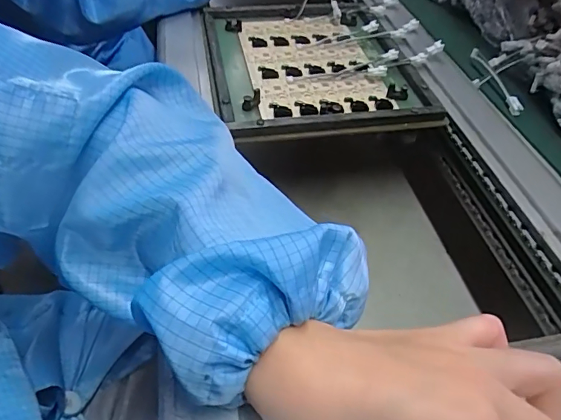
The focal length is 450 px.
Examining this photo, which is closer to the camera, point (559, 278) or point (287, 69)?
point (559, 278)

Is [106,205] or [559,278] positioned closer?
[106,205]

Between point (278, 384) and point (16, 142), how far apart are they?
18.2 cm

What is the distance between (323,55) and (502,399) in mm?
397

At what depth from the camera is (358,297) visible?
0.759 feet

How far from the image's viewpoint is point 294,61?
0.475m

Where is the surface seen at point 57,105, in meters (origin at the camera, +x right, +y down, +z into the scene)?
(-0.120, -0.056, 0.245)

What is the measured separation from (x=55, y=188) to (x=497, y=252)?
320 millimetres

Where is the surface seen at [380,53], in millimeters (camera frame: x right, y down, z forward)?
(109, -171, 490)

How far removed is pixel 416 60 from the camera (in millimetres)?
467

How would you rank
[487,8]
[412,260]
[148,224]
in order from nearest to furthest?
[148,224]
[412,260]
[487,8]

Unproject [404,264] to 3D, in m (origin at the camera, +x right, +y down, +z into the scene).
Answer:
(0.122, 0.054, 0.446)

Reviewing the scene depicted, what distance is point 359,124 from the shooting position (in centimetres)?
39.9

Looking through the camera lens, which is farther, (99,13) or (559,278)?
(99,13)

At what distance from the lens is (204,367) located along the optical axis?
0.595 ft

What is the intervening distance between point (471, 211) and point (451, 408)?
0.254 meters

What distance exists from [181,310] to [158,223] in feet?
0.197

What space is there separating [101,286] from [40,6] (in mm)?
348

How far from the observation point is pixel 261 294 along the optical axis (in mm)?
194

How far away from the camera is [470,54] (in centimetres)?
48.3

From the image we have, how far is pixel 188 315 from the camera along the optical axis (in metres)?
0.183

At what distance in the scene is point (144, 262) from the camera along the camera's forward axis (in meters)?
0.259

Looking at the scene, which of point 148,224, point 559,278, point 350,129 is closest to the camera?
point 148,224
